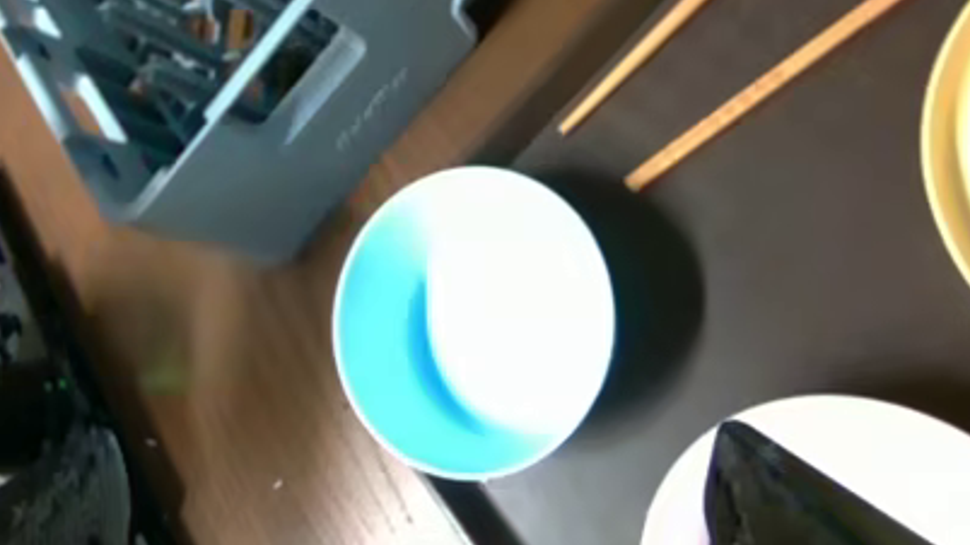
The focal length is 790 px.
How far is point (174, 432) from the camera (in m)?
0.431
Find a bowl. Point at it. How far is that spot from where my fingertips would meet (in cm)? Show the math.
Where the fingertips would meet: pixel (398, 496), depth ~ 9.5 cm
Bowl: pixel (474, 312), depth ~ 34.7 cm
Ahead = object depth - fingertip depth = 34.7 - 9.5 = 25.2 cm
Right of the fingertips ~ 3.3 cm
Down from the fingertips ~ 1.1 cm
Distance = sqrt(ahead**2 + right**2 + down**2) = sqrt(25.2**2 + 3.3**2 + 1.1**2) = 25.4 cm
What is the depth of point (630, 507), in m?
0.303
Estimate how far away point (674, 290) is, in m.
0.311
